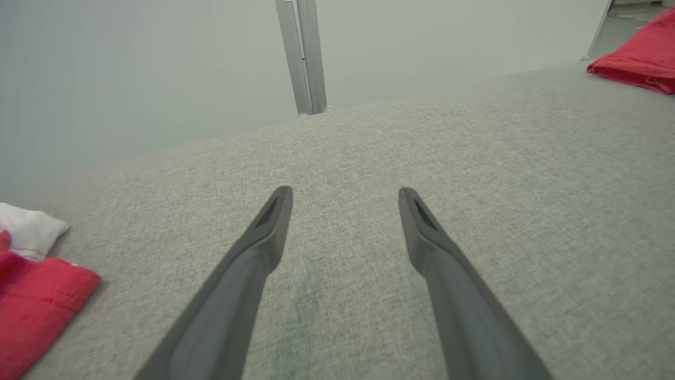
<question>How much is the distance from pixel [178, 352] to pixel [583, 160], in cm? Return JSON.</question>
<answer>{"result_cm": 23.9}</answer>
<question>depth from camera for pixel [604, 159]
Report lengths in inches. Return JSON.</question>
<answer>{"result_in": 6.7}</answer>
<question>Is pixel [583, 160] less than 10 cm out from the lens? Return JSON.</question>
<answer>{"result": false}</answer>
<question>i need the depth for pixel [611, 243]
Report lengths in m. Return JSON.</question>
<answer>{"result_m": 0.119}</answer>
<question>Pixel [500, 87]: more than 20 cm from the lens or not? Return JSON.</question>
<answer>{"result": true}</answer>
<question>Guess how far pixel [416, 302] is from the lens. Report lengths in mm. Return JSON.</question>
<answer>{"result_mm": 107}</answer>
